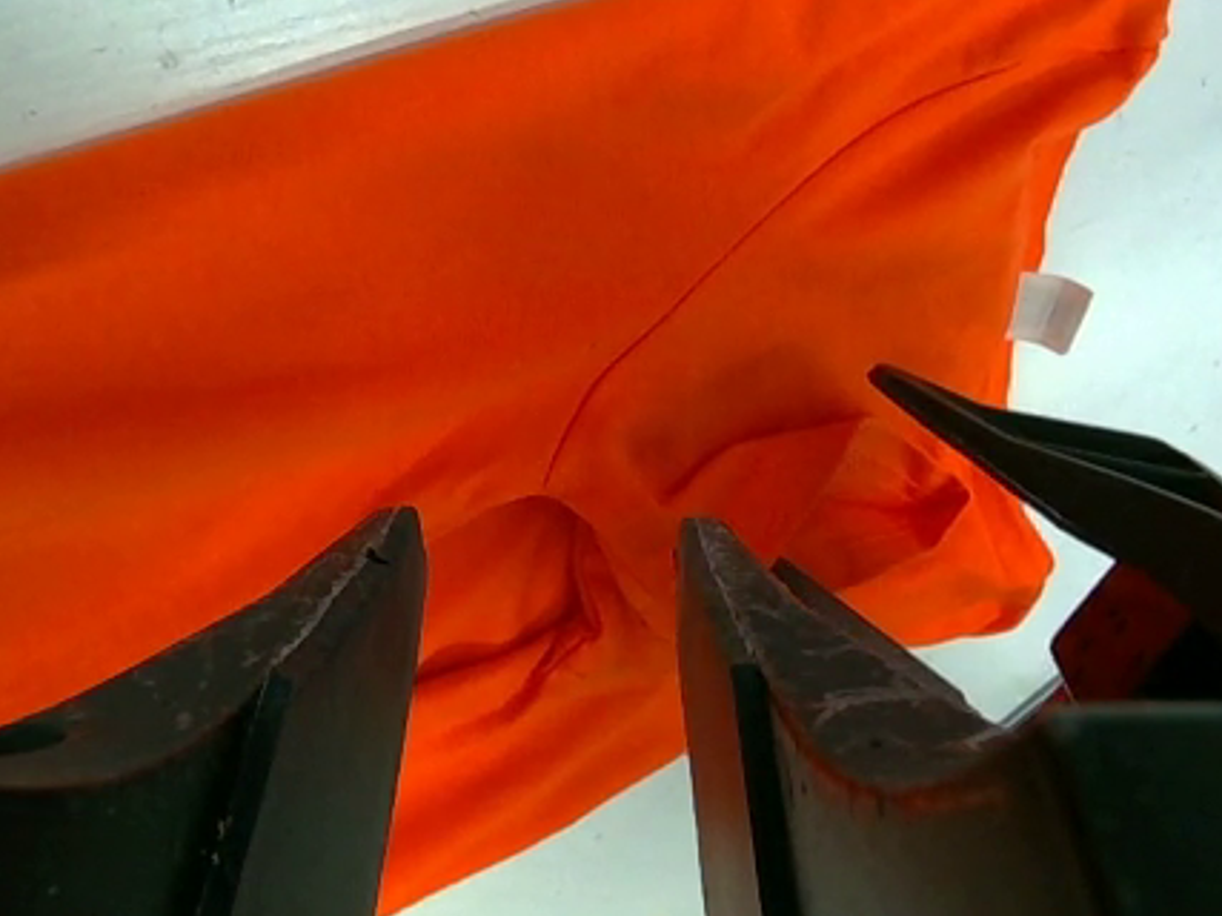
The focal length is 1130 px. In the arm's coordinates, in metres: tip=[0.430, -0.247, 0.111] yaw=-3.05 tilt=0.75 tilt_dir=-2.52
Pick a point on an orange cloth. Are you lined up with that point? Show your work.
Orange cloth: pixel (559, 276)
Spot straight below the gripper: (279, 330)
Gap right in the picture ≈ 0.062 m
Gap up in the picture ≈ -0.006 m, ignoring height (the point only appears above the landing spot because of the viewpoint)
Picture right, in the arm's axes = (cos(yaw), sin(yaw)) = (cos(-3.05), sin(-3.05)) = (-0.996, -0.091)
Picture up, in the arm's axes = (-sin(yaw), cos(yaw)) = (0.091, -0.996)
Move = gap right · picture right + gap up · picture up = 0.062 · (-0.996, -0.091) + (-0.006) · (0.091, -0.996) = (-0.062, 0.000) m
Target = tip + move = (0.430, -0.247) + (-0.062, 0.000) = (0.368, -0.247) m
Length of the move = √((-0.062)² + 0.000²) = 0.062 m
Lined up (within 0.02 m)? 0.062 ≥ 0.02, so no
